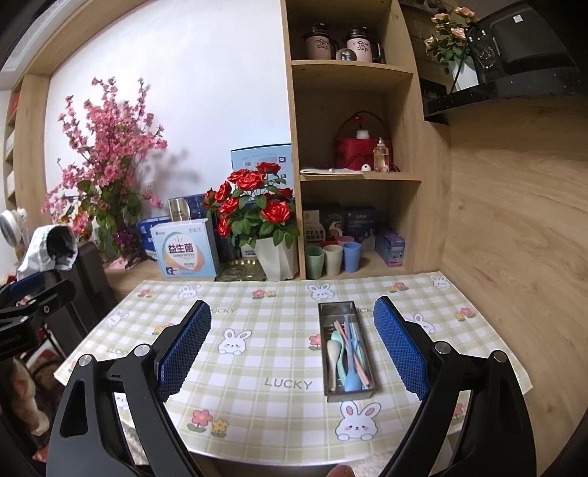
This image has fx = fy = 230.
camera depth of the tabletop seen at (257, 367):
17.1 in.
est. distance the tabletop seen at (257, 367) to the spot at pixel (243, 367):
1.2 in.
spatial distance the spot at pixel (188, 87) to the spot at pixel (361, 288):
48.1 in.
